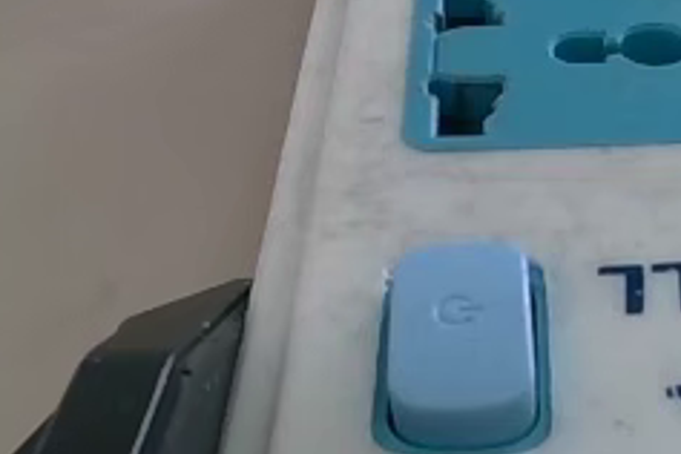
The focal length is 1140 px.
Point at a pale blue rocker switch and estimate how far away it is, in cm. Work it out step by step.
Position in the image: (461, 343)
Edges: (380, 347), (541, 347)
Apparent size = 541 − 380 = 161 px
Real size ≈ 1.2 cm
Distance from the camera = focal length × real size ÷ apparent size = 1140 × 1.2 ÷ 161 = 8.5 cm
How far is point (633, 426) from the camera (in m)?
0.08
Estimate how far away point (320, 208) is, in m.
0.10
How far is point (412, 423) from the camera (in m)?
0.08
